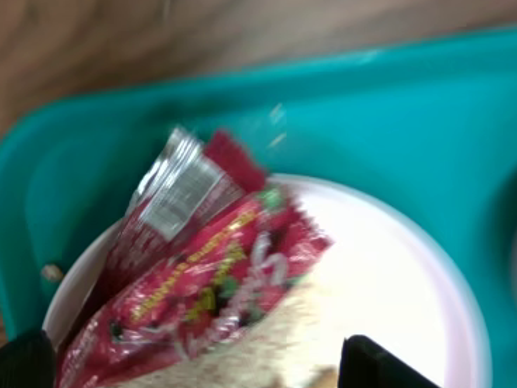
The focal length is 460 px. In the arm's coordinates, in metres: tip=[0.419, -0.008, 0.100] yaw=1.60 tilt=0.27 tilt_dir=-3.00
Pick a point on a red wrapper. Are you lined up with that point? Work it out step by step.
Red wrapper: at (207, 293)
Spot straight below the gripper: (201, 252)
Offset right in the image: about 0.003 m
Offset up in the image: about -0.017 m
Image right, in the arm's axes = (cos(yaw), sin(yaw)) = (cos(1.60), sin(1.60)) = (-0.029, 1.000)
Image up, in the arm's axes = (-sin(yaw), cos(yaw)) = (-1.000, -0.029)
Move = offset right * image right + offset up * image up = 0.003 * (-0.029, 1.000) + (-0.017) * (-1.000, -0.029) = (0.017, 0.003) m
Goal = tip + move = (0.419, -0.008) + (0.017, 0.003) = (0.436, -0.005) m
Distance to move = sqrt(0.017^2 + 0.003^2) = 0.017 m
Lined up (within 0.02 m)? 0.017 < 0.02, so yes
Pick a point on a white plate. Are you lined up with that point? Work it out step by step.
White plate: at (410, 307)
Spot straight below the gripper: (201, 252)
Offset right in the image: about 0.089 m
Offset up in the image: about -0.034 m
Image right, in the arm's axes = (cos(yaw), sin(yaw)) = (cos(1.60), sin(1.60)) = (-0.029, 1.000)
Image up, in the arm's axes = (-sin(yaw), cos(yaw)) = (-1.000, -0.029)
Move = offset right * image right + offset up * image up = 0.089 * (-0.029, 1.000) + (-0.034) * (-1.000, -0.029) = (0.031, 0.090) m
Goal = tip + move = (0.419, -0.008) + (0.031, 0.090) = (0.450, 0.082) m
Distance to move = sqrt(0.031^2 + 0.090^2) = 0.095 m
Lined up (within 0.02 m)? 0.095 >= 0.02, so no
